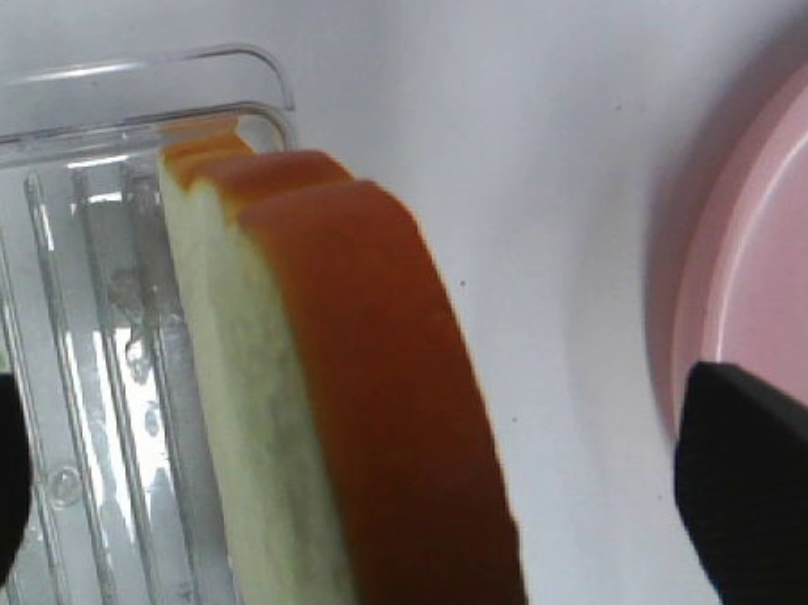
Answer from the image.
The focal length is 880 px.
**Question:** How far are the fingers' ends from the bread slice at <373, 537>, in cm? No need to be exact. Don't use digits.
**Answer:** Three centimetres.

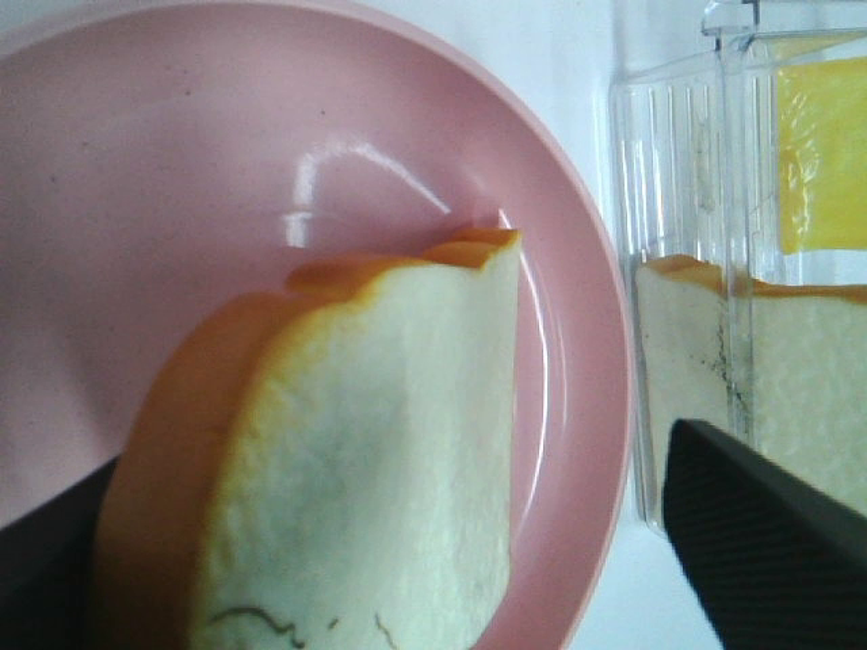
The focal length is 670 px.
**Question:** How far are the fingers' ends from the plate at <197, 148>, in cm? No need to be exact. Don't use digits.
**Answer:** Nine centimetres.

